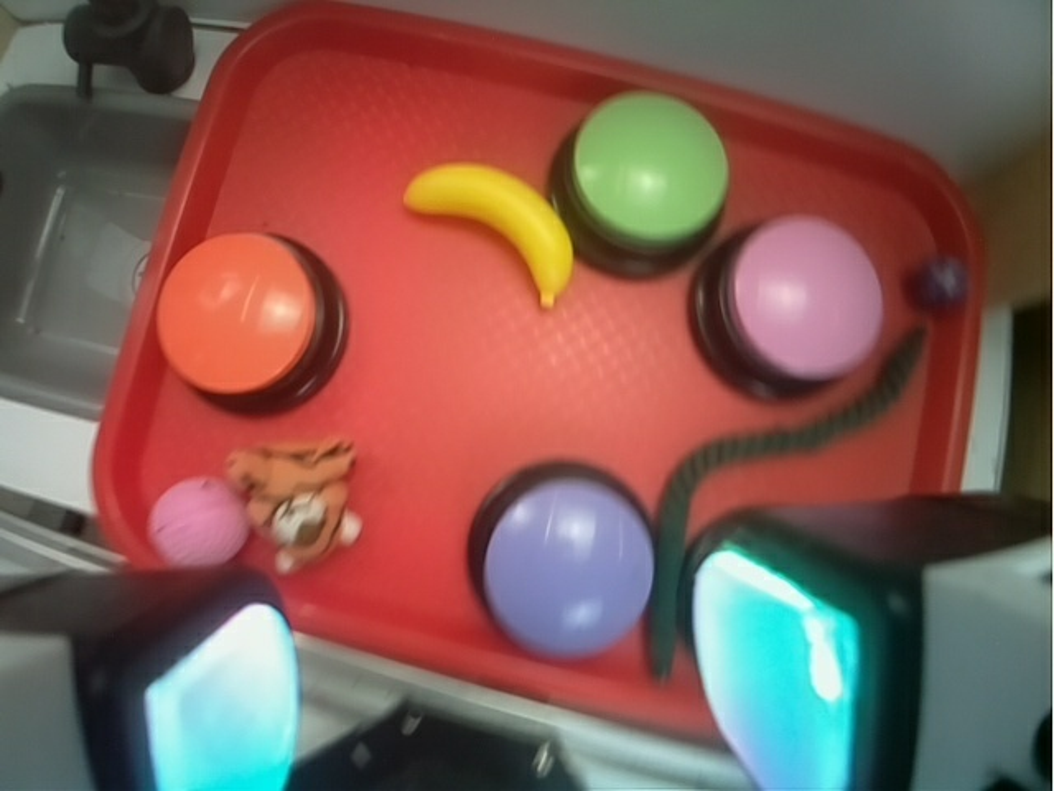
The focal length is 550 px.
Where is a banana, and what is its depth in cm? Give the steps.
Position in the image: (481, 193)
Edges: (431, 169), (570, 271)
Size in pixels = √((570 - 431)² + (271 - 169)²) = 172 px
True size ≈ 8.1 cm
Distance = focal length × true size / size in pixels = 550 × 8.1 / 172 = 25.9 cm
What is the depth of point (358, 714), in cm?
24.3
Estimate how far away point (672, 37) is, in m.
0.25
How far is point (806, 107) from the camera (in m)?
0.27
